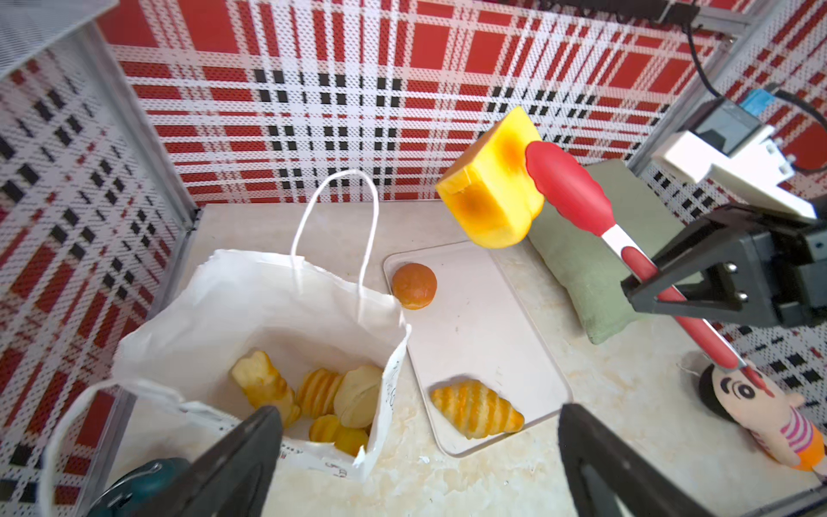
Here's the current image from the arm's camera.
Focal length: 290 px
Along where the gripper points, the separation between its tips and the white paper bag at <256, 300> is 230mm.
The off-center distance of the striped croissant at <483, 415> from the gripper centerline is 101mm right.
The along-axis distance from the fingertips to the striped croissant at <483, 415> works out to 228mm.
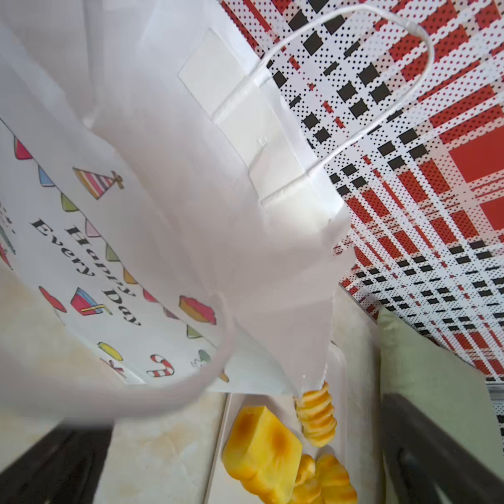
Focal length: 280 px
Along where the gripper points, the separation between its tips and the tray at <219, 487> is 126mm.
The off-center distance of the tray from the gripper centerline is 31mm left.
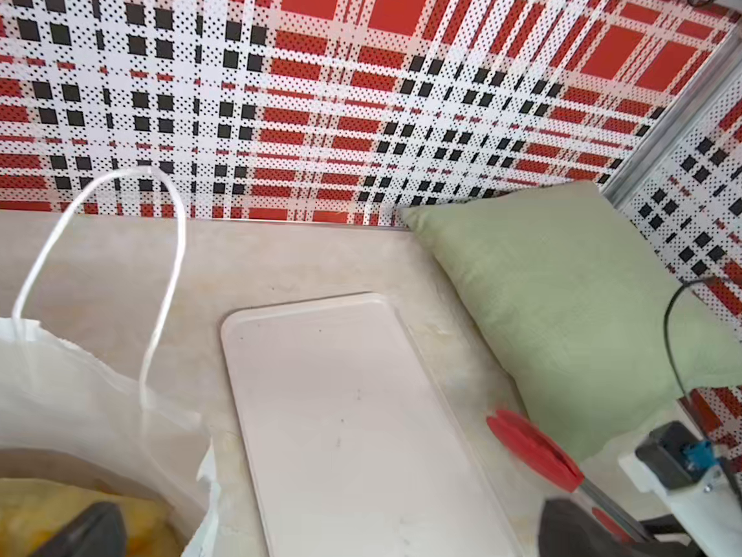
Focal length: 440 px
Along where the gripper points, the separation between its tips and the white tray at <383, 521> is 245mm.
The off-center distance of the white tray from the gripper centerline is 61mm right.
